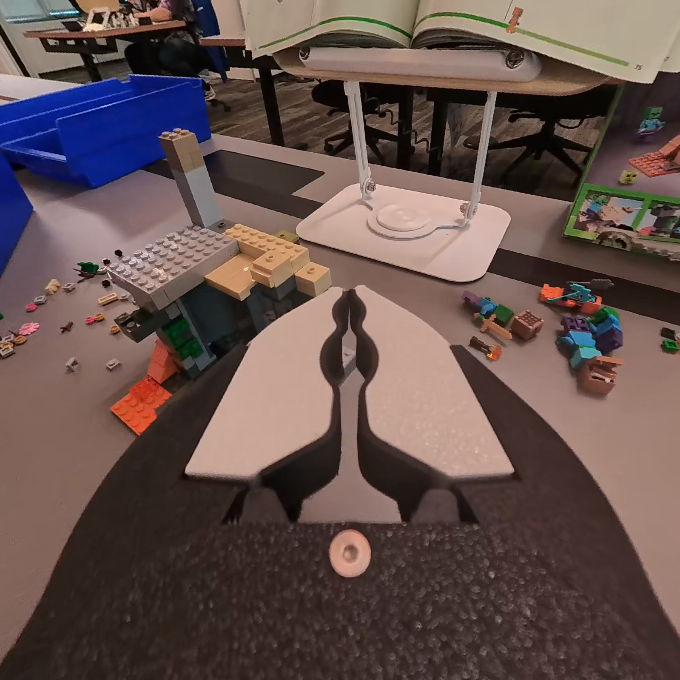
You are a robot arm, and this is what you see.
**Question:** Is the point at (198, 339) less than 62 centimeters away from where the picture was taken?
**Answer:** yes

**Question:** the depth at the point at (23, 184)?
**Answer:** The point at (23, 184) appears at a camera distance of 58.0 centimeters.

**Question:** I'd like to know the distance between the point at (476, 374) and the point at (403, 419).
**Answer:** The point at (476, 374) and the point at (403, 419) are 2.5 centimeters apart.

